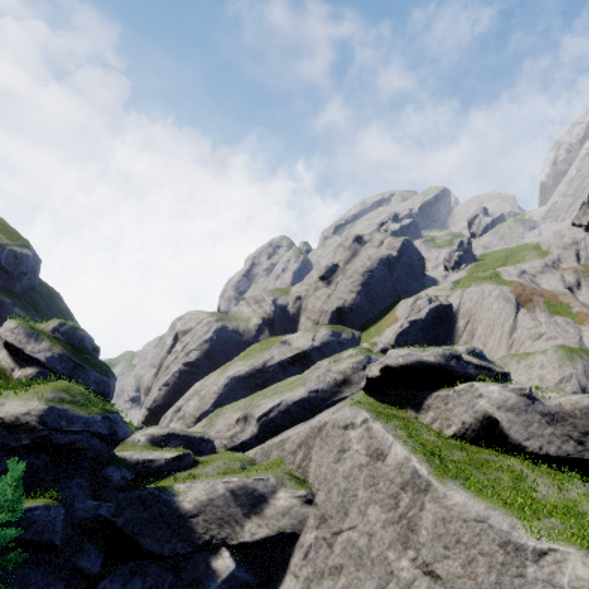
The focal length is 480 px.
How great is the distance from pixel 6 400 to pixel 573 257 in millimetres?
76769

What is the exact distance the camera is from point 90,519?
27.0 meters

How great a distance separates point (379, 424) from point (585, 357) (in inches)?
1023

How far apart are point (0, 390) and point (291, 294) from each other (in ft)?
173

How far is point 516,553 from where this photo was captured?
17.2 metres

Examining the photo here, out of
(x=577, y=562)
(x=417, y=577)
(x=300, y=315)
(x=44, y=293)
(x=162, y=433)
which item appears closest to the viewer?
(x=577, y=562)

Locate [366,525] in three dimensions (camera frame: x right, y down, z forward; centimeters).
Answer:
(395, 1245, 2475)

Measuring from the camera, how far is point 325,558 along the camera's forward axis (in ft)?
86.4

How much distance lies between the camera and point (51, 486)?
2626cm

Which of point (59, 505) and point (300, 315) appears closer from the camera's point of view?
point (59, 505)

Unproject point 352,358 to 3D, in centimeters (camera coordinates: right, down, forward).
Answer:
(609, 665, 4721)

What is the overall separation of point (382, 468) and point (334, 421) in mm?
5421

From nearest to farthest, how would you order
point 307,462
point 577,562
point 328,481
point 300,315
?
point 577,562, point 328,481, point 307,462, point 300,315

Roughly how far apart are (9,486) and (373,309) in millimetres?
60703

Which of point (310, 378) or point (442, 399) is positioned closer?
point (442, 399)

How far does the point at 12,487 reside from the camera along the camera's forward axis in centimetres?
1988

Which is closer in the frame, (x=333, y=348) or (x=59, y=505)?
(x=59, y=505)

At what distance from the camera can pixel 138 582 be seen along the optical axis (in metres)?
29.1

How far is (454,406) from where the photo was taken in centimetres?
2893

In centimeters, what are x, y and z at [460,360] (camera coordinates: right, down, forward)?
(1138, 458, 3120)

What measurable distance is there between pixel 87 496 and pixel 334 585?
14289 mm

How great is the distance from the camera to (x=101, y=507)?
2732cm

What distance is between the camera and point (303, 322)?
7490cm
